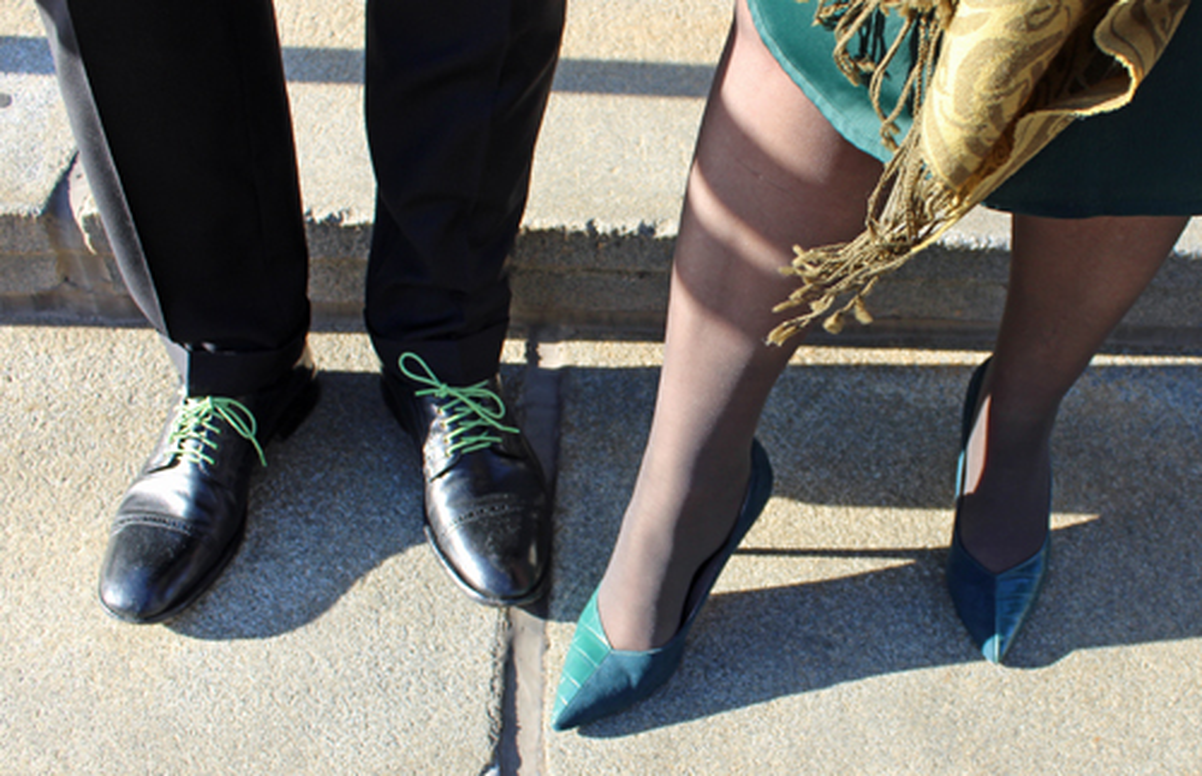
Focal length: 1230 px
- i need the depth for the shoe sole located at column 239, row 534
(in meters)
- approx. 0.892 meters
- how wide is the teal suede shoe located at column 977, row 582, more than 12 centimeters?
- no
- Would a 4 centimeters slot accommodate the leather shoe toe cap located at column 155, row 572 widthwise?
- no
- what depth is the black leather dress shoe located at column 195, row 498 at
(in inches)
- approx. 34.4 inches
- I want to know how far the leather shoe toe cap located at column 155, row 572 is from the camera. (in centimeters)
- approx. 84.3 centimeters
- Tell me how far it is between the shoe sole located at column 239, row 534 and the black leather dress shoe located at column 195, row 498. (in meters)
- approx. 0.042 meters
